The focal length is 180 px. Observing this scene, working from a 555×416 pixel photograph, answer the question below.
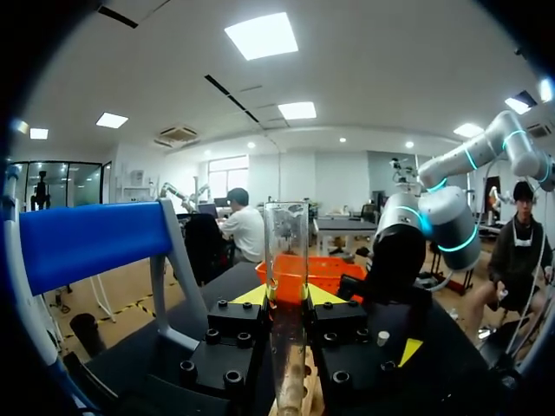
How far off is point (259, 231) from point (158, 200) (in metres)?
1.629

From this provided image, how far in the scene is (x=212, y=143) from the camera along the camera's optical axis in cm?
398.4

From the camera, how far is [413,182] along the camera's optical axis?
1.915 m

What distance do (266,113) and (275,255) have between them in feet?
11.419

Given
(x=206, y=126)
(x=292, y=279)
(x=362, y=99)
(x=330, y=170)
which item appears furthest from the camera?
(x=330, y=170)

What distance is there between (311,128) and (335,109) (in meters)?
0.817

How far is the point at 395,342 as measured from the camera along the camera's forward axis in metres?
0.249

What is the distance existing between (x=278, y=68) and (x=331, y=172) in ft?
11.984

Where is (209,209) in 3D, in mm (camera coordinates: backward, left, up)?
(-2189, 974, 97)

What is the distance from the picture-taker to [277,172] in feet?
17.502

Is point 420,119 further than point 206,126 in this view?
No

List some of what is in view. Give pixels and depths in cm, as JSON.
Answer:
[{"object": "test tube", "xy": [286, 235], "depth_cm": 10.1}]

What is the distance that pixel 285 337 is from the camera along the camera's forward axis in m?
0.099

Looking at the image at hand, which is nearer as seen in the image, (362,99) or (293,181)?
(362,99)

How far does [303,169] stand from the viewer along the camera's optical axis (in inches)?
203.99

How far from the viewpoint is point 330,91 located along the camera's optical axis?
7.191 feet

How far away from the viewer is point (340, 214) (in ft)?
11.930

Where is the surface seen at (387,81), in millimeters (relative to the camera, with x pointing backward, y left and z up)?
(-1667, -1334, 1807)
